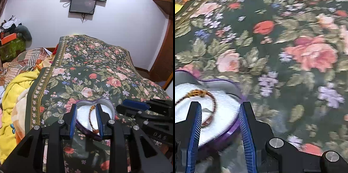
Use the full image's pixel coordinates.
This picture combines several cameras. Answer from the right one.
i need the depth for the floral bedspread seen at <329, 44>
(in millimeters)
224 mm.
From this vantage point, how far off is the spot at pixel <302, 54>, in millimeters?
214 mm.
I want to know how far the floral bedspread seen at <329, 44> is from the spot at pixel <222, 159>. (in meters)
0.182 m.
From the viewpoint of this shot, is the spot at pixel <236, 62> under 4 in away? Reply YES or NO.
NO.
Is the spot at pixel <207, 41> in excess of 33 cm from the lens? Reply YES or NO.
NO.
